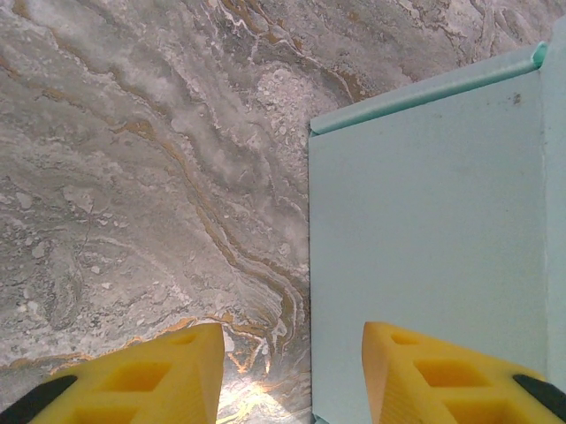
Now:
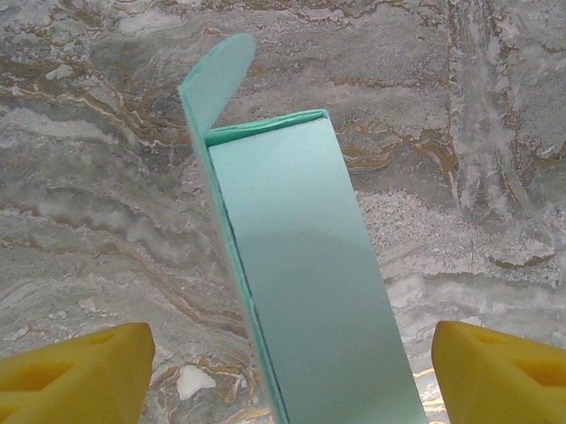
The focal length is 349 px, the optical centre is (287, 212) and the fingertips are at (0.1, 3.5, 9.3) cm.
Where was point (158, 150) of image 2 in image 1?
[241, 34]
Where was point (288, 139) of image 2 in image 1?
out of view
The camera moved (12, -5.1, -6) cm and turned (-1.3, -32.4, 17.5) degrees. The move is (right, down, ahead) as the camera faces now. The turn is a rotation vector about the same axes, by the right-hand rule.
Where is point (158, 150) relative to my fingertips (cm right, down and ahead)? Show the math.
Same point in image 1: (241, 34)
Lens distortion: small
Without the rotation = (241, 34) rotated by (1.3, 32.4, -17.5) degrees = (387, 8)
Shift in x = 387 - 158 = 229 px
Pixels from centre = 387 - 287 = 100 px
Depth = (focal length * move right - pixels from centre * move ahead) / shift = (349 * 12 - 100 * (-6)) / 229 = (4188 - (-600)) / 229 = 4788 / 229 = 20.9 cm
Right of the camera = (x - centre x) * depth / focal length = (158 - 287) * 20.9 / 349 = -7.7 cm
Down from the camera = (y - centre y) * depth / focal length = (150 - 212) * 20.9 / 349 = -3.7 cm
From the fingertips = (right, down, depth) - fingertips = (-7.7, -3.7, 20.9) - (0.1, 3.5, 9.3) = (-7.8, -7.2, 11.6) cm
Between the fingers? no
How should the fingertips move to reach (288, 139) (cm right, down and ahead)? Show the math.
Same point in image 1: out of view, so can't triangulate
Depth: about 10.5 cm
Right of the camera = (x - centre x) * depth / focal length = (288 - 287) * 10.5 / 349 = 0.0 cm
Down from the camera = (y - centre y) * depth / focal length = (139 - 212) * 10.5 / 349 = -2.2 cm
From the fingertips = (right, down, depth) - fingertips = (0.0, -2.2, 10.5) - (0.1, 3.5, 9.3) = (-0.1, -5.7, 1.2) cm
Between the fingers? no
